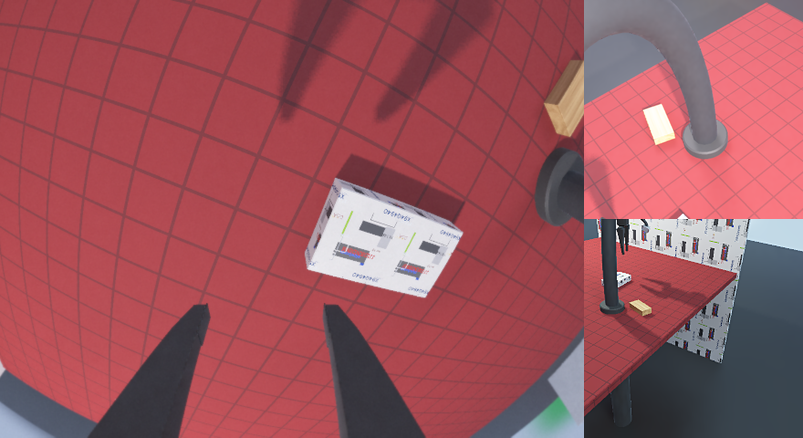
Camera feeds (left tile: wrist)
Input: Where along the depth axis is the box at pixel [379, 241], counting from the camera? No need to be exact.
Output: 22 cm.
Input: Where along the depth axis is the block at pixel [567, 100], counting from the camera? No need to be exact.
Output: 18 cm.
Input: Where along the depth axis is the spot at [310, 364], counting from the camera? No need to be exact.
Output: 31 cm.
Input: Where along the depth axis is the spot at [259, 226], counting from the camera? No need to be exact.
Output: 24 cm.
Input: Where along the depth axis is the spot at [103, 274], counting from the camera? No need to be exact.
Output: 25 cm.
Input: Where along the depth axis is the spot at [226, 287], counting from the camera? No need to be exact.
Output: 26 cm.
